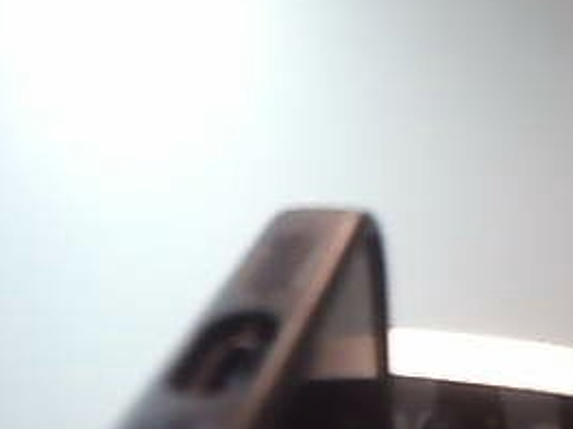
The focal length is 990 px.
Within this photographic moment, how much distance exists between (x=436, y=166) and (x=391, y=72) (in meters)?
0.250

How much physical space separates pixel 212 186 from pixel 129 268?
11.83 inches

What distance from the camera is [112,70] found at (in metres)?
2.606

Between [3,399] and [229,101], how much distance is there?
0.968m

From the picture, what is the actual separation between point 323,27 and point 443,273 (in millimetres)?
661

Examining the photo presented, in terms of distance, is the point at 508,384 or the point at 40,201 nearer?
the point at 508,384

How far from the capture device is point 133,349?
249.7 cm

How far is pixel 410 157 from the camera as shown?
2272 mm

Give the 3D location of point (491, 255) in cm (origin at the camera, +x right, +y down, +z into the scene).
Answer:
(45.7, 9.1, 217.5)

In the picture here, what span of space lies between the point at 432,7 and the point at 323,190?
492 millimetres

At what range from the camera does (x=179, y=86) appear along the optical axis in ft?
8.297

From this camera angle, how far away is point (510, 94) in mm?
2198

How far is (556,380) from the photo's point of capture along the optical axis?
7.16 inches

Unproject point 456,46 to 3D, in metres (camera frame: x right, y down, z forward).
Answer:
(0.388, -0.383, 2.260)

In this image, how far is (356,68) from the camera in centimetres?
235.0

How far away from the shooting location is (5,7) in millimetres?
2750

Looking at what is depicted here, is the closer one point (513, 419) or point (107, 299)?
point (513, 419)

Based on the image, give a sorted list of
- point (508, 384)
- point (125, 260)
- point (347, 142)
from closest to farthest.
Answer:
point (508, 384)
point (347, 142)
point (125, 260)

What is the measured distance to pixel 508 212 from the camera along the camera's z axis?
2.170 m

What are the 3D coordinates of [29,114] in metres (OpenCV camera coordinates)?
(-0.659, -0.255, 2.686)

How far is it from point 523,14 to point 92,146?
1.128 metres

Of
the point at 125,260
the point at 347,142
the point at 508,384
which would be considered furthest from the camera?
the point at 125,260

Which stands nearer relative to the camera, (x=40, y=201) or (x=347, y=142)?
(x=347, y=142)
